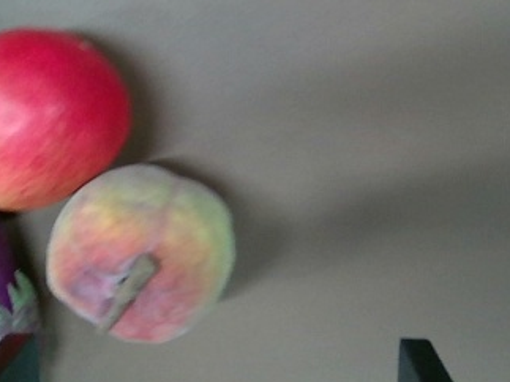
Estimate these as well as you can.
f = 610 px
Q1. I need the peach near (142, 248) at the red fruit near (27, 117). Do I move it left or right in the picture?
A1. left

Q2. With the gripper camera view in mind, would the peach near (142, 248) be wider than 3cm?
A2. Yep

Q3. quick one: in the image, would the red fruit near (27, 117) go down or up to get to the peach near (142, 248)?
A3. down

